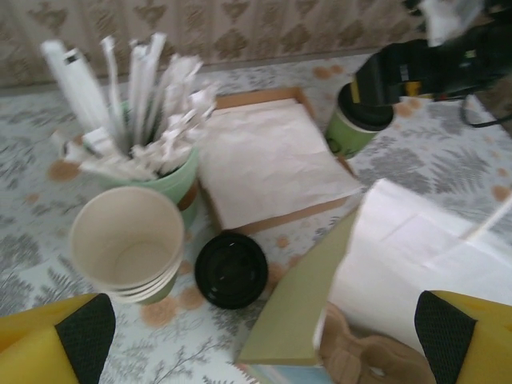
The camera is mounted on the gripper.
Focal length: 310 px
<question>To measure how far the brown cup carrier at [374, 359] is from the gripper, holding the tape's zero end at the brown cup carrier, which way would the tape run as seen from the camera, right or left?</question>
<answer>left</answer>
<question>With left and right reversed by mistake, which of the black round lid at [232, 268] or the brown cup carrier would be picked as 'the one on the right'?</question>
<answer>the black round lid</answer>
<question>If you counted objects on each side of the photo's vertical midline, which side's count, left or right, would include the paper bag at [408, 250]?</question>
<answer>right</answer>
